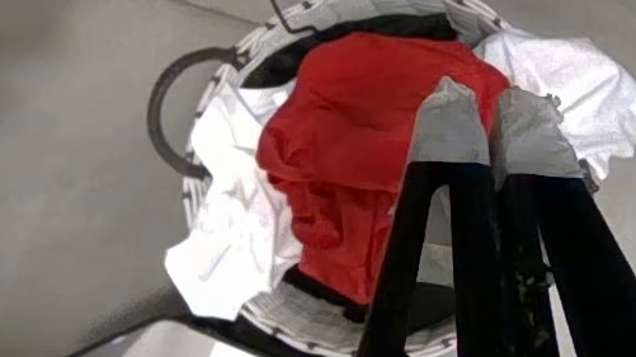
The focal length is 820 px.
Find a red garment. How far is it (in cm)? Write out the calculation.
Location: (335, 142)
Edge pixels: (296, 237), (433, 41)
Span in pixels = sqrt((433 - 296)^2 + (237 - 41)^2) = 239 px
Real span: about 21.2 cm
Depth = focal length * real span / span in pixels = 820 * 21.2 / 239 = 72.7 cm
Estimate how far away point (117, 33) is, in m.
1.147
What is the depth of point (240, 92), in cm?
80.4
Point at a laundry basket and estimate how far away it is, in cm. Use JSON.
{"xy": [290, 314], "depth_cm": 79.9}
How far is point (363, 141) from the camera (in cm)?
68.6
